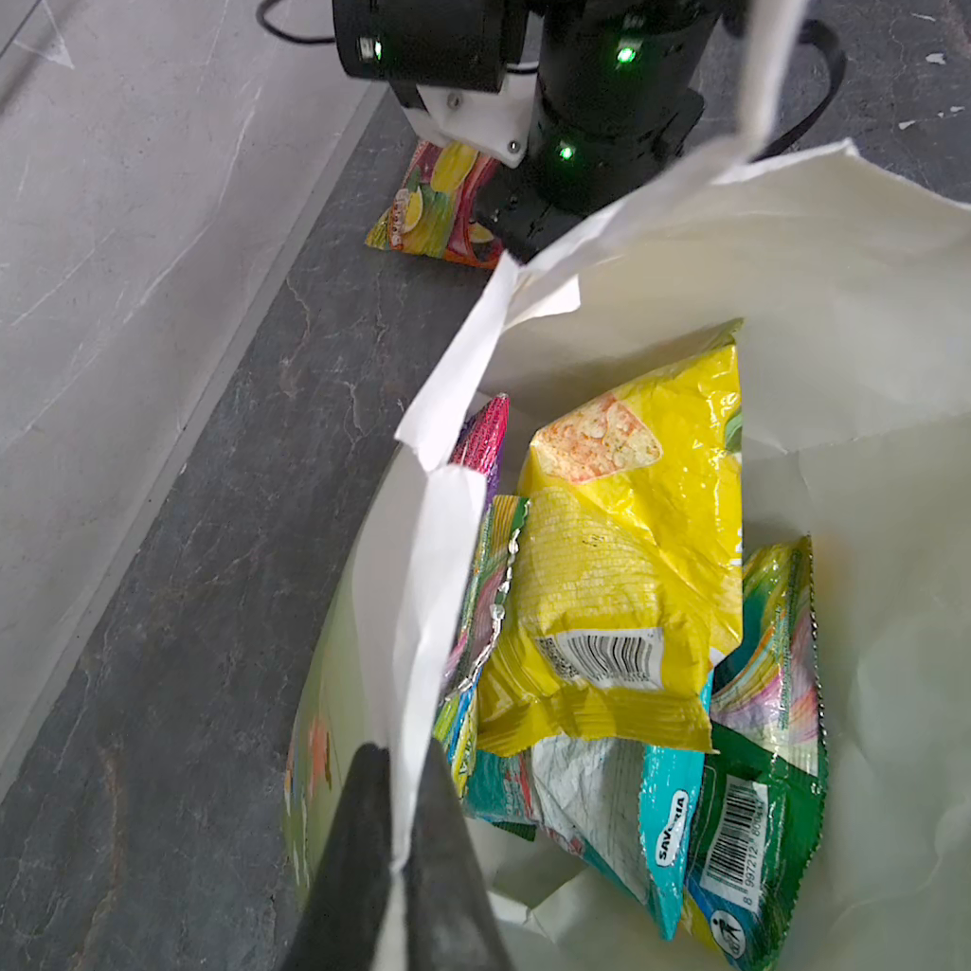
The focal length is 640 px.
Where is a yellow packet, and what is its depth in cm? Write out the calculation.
Pixel: (624, 606)
Endpoints: (521, 539), (741, 539)
Span in pixels = 741 − 521 = 220 px
True span ≈ 5.8 cm
Depth = focal length × true span ÷ span in pixels = 640 × 5.8 ÷ 220 = 16.9 cm
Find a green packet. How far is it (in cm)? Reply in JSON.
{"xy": [757, 836], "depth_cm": 21.1}
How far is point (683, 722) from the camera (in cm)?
17.6
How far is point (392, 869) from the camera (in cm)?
6.7
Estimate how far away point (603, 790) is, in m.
0.214
